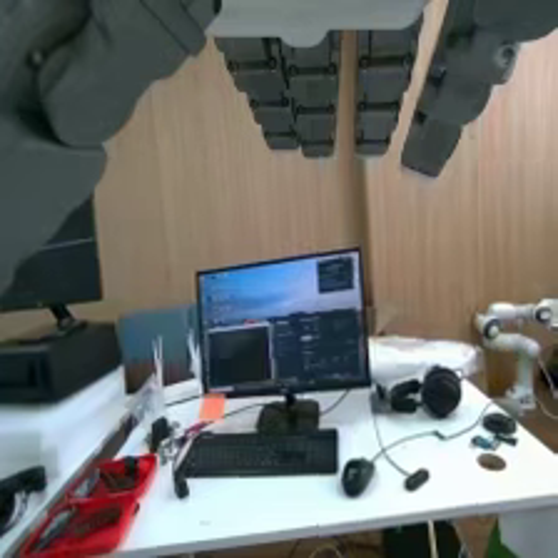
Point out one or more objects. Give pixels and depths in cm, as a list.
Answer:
- monitor (282, 327): 108.9 cm
- black keyboard (260, 454): 94.0 cm
- white desk (494, 479): 75.8 cm

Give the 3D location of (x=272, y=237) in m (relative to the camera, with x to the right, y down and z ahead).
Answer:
(-0.081, -0.248, 2.818)

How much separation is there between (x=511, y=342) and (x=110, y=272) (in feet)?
10.206

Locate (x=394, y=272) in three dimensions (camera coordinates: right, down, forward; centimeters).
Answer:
(84.6, -2.9, 257.5)

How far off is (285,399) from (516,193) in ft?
8.021

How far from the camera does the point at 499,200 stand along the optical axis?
261.3cm

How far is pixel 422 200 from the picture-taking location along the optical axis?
8.346 ft

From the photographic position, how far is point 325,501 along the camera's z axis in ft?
2.532

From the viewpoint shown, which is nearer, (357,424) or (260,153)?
(357,424)

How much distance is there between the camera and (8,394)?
3.567 ft

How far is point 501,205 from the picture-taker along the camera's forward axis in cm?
261.8

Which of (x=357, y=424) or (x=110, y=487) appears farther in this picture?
(x=357, y=424)

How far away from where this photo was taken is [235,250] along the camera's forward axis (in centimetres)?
283.1

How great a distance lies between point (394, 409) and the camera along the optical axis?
106.5 centimetres

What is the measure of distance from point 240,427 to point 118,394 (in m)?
0.540

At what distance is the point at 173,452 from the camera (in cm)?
103.1

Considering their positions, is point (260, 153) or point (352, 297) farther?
point (260, 153)

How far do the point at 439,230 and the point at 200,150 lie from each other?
76.25 inches
